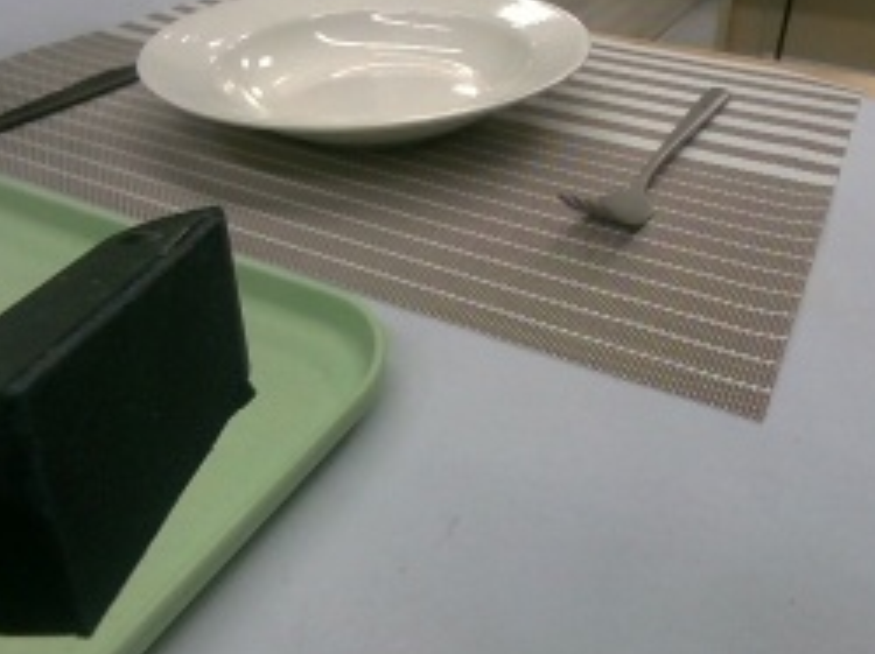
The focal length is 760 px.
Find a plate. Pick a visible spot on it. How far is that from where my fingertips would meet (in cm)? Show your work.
Where the fingertips would meet: at (604, 295), depth ≈ 11.2 cm
Plate: at (358, 61), depth ≈ 42.3 cm
Forward = object depth - fingertip depth = 42.3 - 11.2 = 31.1 cm
Right of the fingertips ≈ -11.2 cm
Down from the fingertips ≈ -11.2 cm
Distance = √(forward² + right² + down²) = √(31.1² + (-11.2)² + (-11.2)²) = 34.9 cm
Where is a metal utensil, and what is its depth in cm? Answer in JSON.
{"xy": [117, 78], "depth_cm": 41.5}
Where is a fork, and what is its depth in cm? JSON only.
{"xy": [624, 208], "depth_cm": 30.7}
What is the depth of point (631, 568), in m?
0.175
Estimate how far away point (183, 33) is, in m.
0.378
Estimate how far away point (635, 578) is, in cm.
17.3
